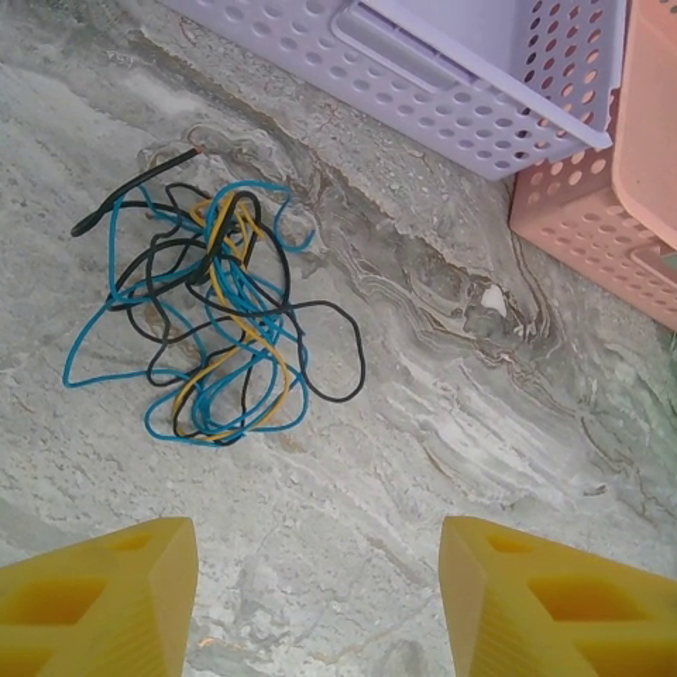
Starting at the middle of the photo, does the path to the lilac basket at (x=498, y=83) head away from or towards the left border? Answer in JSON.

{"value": "away from"}

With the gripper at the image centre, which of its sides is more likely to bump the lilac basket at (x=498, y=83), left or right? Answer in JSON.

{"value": "right"}

